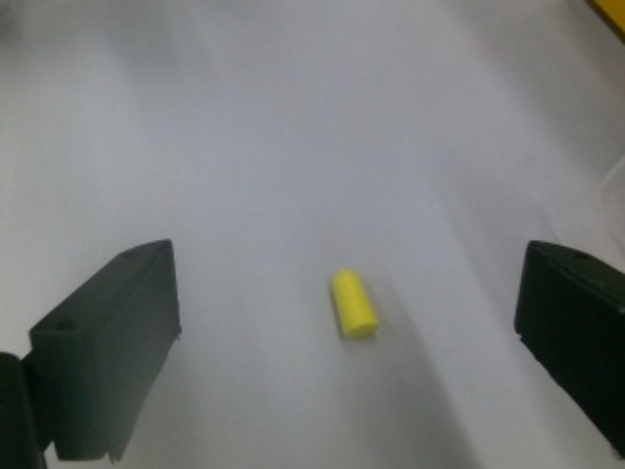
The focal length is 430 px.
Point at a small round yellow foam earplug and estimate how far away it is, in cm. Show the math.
Position in the image: (356, 315)
Endpoints: (341, 269), (362, 334)
Size in pixels = sqrt((362 - 341)^2 + (334 - 269)^2) = 68 px
Real size: about 2.5 cm
Distance = focal length * real size / size in pixels = 430 * 2.5 / 68 = 15.8 cm
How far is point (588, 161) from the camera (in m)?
0.183
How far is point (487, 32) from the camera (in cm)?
22.5
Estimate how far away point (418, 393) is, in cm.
14.5
